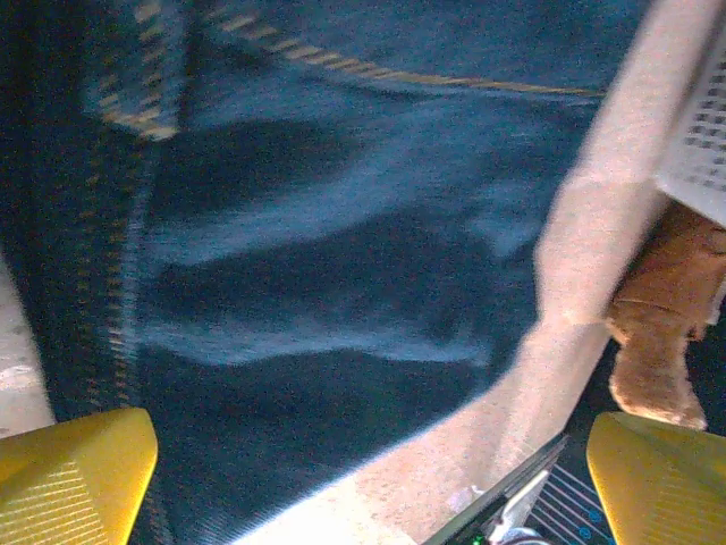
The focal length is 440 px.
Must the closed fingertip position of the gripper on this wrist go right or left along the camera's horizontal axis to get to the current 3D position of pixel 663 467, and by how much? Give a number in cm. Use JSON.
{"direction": "right", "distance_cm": 4.7}

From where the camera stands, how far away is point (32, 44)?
8.4 cm

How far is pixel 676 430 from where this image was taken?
79 millimetres

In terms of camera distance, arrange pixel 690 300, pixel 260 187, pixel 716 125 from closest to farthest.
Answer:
pixel 260 187 → pixel 716 125 → pixel 690 300

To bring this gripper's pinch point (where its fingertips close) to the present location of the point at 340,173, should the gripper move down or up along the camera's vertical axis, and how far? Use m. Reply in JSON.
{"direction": "up", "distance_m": 0.060}

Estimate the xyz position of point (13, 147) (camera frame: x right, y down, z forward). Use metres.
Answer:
(-0.072, -0.026, 0.090)

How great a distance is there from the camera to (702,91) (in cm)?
38.2

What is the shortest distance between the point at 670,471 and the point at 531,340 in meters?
0.337

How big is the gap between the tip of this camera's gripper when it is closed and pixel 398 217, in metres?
0.074

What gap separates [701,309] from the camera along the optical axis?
0.483 meters

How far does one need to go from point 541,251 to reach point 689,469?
10.59 inches

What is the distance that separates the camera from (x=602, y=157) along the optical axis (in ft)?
1.062

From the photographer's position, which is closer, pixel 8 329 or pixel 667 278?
pixel 8 329

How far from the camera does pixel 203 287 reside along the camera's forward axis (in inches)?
4.21

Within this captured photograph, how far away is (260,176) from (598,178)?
0.315 m

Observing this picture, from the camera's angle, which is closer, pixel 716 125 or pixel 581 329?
pixel 716 125

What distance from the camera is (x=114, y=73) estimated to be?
0.086 metres

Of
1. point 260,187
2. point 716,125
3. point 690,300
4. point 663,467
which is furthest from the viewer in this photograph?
point 690,300

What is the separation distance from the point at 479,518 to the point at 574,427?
29.8 centimetres

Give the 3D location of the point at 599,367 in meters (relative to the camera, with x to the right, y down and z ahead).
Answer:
(0.364, 0.147, 0.675)

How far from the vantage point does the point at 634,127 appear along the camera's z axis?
0.344m

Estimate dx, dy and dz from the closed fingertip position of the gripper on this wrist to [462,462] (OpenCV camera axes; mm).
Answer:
(89, 138, 305)

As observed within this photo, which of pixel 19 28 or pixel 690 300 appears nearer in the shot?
pixel 19 28

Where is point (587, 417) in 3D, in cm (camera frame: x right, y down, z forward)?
(36.0, 23.4, 70.4)

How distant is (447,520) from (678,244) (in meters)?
0.392

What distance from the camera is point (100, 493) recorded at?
3.03 inches

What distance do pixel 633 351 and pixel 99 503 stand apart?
0.545m
